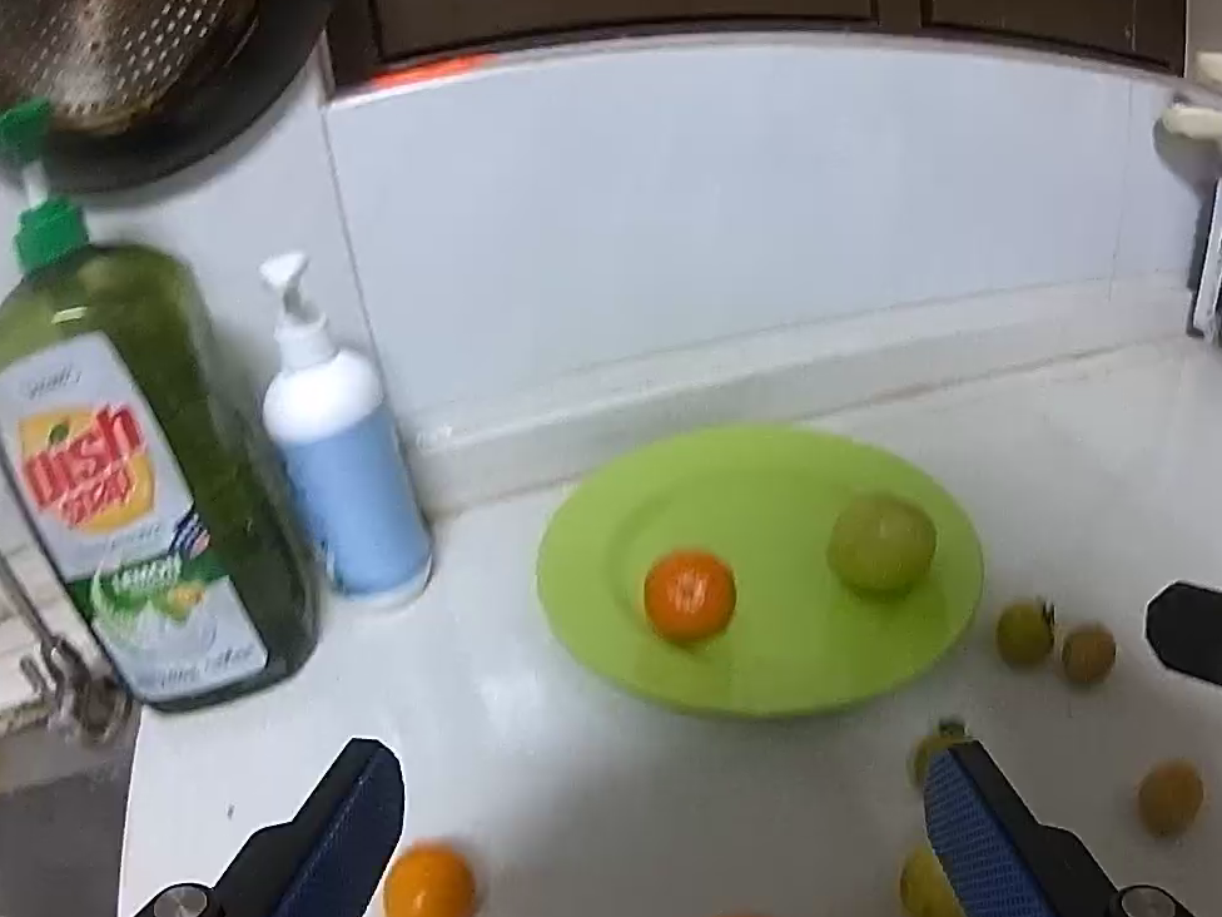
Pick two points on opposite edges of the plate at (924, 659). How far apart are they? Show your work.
Real size ≈ 22.1 cm
Opposite edges: (535, 571), (983, 571)
Apparent size = 983 − 535 = 448 px
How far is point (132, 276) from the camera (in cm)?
24.3
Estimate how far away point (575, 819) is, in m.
0.286
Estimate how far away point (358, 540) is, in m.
0.356
